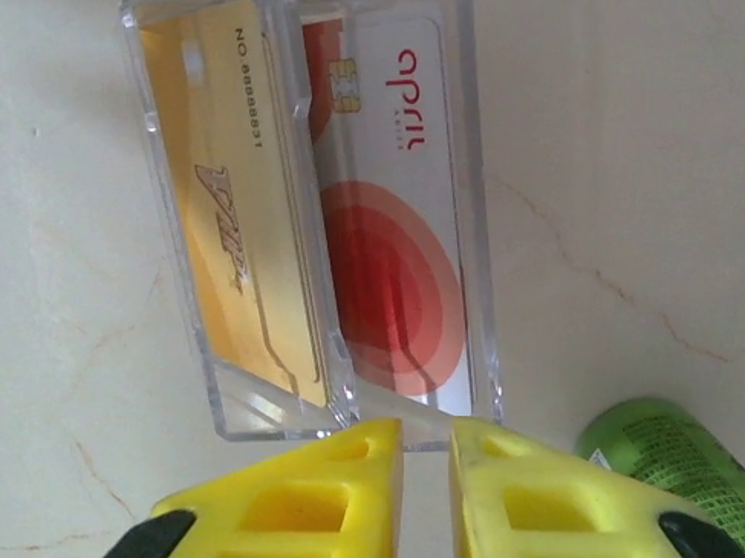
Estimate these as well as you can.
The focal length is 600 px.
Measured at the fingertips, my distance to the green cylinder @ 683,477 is 10.9 centimeters.
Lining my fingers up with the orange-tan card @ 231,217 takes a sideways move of 4.7 centimeters left.
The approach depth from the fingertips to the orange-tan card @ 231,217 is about 6.1 centimeters.
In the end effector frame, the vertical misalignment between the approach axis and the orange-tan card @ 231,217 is 1.1 centimeters up.
